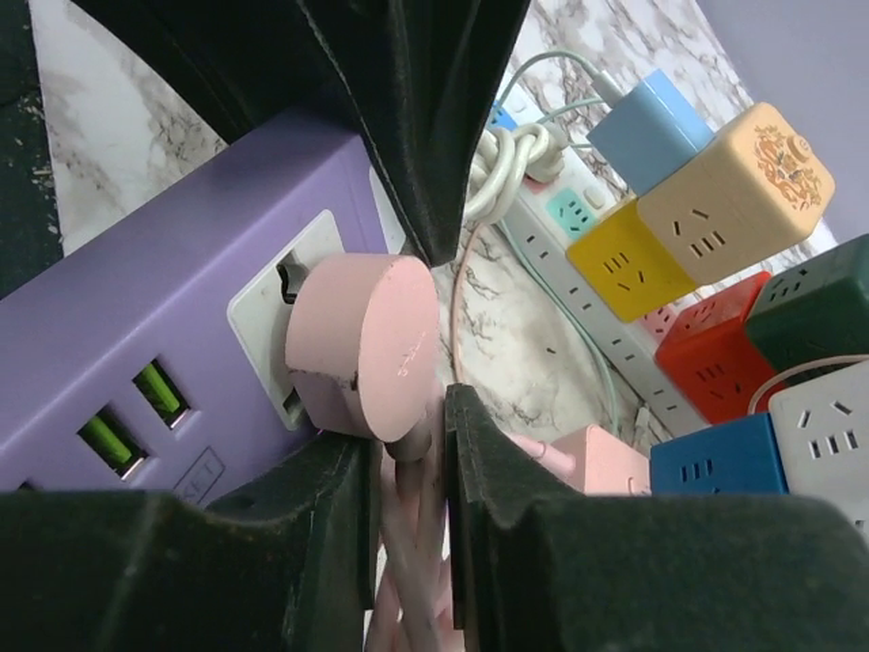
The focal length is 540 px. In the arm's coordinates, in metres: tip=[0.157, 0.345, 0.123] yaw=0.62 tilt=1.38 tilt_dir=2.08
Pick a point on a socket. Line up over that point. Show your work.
Socket: at (819, 414)
Where the gripper would land: (312, 476)
Error right in the picture ≈ 0.188 m
Error up in the picture ≈ 0.018 m
Picture right, in the arm's axes = (cos(yaw), sin(yaw)) = (cos(0.62), sin(0.62)) = (0.814, 0.581)
Picture up, in the arm's axes = (-sin(yaw), cos(yaw)) = (-0.581, 0.814)
Move = error right × picture right + error up × picture up = 0.188 × (0.814, 0.581) + 0.018 × (-0.581, 0.814) = (0.143, 0.124) m
Goal = tip + move = (0.157, 0.345) + (0.143, 0.124) = (0.300, 0.469) m
Length of the move = √(0.143² + 0.124²) = 0.189 m
Lined up to begin with (within 0.02 m)? 0.189 ≥ 0.02, so no
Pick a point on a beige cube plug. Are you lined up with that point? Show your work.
Beige cube plug: at (750, 197)
Where the gripper would land: (312, 476)
Error right in the picture ≈ 0.143 m
Error up in the picture ≈ 0.102 m
Picture right, in the arm's axes = (cos(yaw), sin(yaw)) = (cos(0.62), sin(0.62)) = (0.814, 0.581)
Picture up, in the arm's axes = (-sin(yaw), cos(yaw)) = (-0.581, 0.814)
Move = error right × picture right + error up × picture up = 0.143 × (0.814, 0.581) + 0.102 × (-0.581, 0.814) = (0.057, 0.166) m
Goal = tip + move = (0.157, 0.345) + (0.057, 0.166) = (0.214, 0.511) m
Length of the move = √(0.057² + 0.166²) = 0.176 m
Lined up (within 0.02 m)? 0.176 ≥ 0.02, so no
